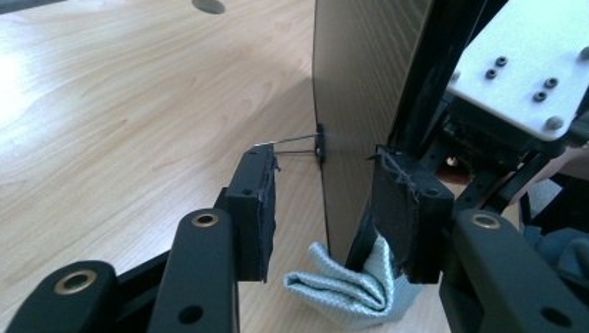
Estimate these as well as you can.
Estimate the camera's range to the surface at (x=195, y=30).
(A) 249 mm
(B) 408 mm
(B) 408 mm
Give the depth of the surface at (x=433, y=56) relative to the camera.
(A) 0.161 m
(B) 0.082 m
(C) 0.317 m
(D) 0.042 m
(B) 0.082 m
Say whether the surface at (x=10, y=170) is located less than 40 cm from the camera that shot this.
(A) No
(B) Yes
(B) Yes
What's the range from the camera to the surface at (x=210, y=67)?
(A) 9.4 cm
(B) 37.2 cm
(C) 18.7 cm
(B) 37.2 cm
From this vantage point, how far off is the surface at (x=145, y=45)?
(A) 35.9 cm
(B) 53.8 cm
(A) 35.9 cm
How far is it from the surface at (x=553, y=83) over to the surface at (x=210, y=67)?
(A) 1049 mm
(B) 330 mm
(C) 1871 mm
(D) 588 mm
(B) 330 mm
